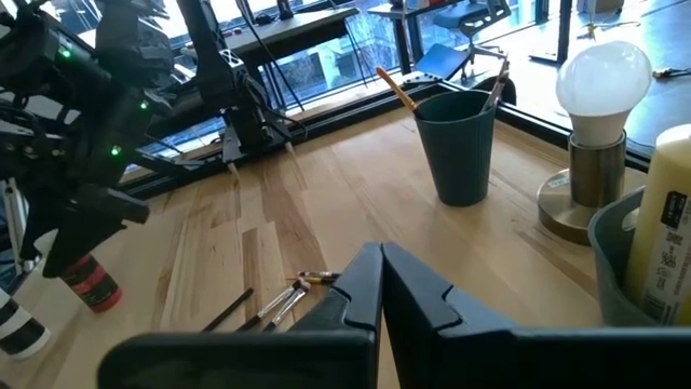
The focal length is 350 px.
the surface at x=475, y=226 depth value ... 0.35 m.
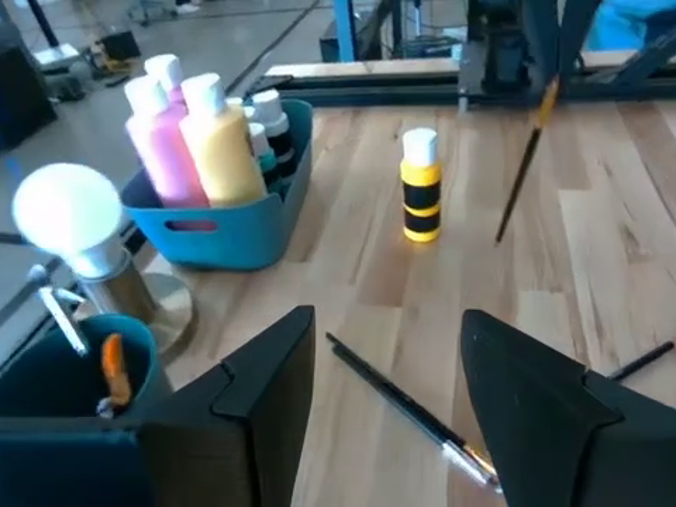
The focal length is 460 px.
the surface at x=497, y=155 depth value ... 0.51 m.
